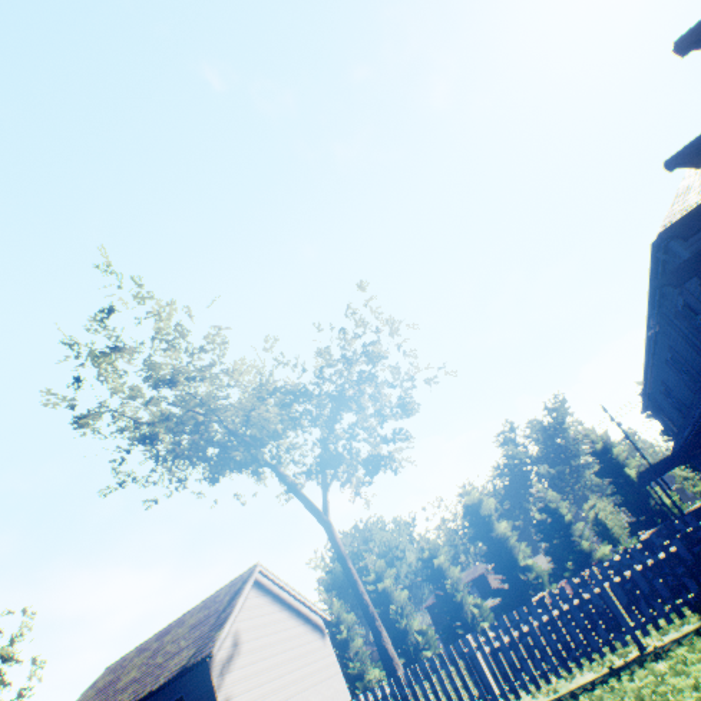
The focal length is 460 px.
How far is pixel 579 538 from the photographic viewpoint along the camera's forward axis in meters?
32.4

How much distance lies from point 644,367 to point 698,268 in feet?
61.8

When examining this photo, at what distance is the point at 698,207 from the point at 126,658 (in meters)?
40.6

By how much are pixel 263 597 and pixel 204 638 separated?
442 centimetres

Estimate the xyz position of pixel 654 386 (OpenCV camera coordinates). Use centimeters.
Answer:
(1552, 187, 2192)

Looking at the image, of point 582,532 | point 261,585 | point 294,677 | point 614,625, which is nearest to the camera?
point 614,625

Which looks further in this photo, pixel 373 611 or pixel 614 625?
pixel 373 611

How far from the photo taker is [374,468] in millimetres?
22646

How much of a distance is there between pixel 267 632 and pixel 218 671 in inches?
170

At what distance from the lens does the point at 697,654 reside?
498cm

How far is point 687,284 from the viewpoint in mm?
11791

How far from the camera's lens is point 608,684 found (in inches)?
230

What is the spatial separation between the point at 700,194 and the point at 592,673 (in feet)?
39.1

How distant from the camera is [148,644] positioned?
102ft

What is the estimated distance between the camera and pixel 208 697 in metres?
22.2

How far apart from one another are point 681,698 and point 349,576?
58.6 ft

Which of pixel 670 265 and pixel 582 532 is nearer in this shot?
pixel 670 265

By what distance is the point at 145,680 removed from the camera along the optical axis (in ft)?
84.6

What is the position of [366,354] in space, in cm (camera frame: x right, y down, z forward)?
(109, 39, 2777)

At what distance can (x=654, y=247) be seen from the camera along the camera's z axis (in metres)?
11.2

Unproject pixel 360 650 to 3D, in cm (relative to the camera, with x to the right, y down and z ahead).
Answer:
(99, 2637, 3822)

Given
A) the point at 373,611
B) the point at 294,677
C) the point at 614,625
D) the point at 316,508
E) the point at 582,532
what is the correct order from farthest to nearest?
the point at 582,532
the point at 294,677
the point at 316,508
the point at 373,611
the point at 614,625

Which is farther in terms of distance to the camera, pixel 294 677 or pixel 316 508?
pixel 294 677
